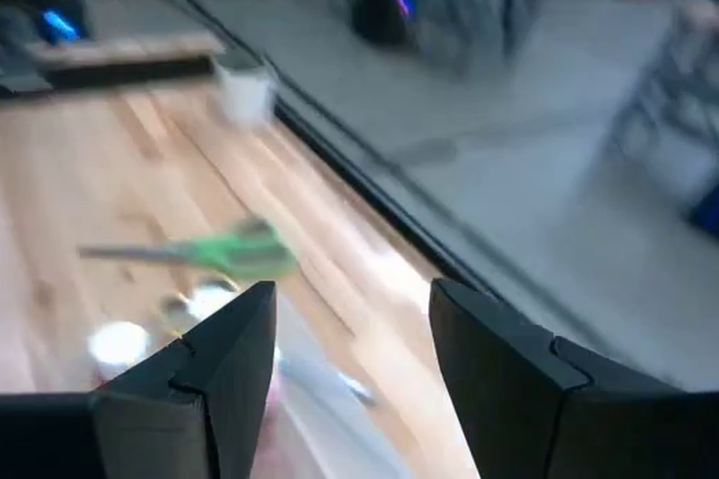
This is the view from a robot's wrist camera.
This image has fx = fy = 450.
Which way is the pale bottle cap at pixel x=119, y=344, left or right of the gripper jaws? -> Left.
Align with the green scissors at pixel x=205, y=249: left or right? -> Left.
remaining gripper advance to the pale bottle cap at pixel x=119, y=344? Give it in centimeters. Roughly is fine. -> Approx. 11 cm.
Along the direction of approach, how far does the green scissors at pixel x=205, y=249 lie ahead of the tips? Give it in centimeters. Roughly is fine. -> Approx. 31 cm.
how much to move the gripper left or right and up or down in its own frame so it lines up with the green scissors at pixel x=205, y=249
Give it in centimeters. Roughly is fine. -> 12 cm left, 12 cm down.
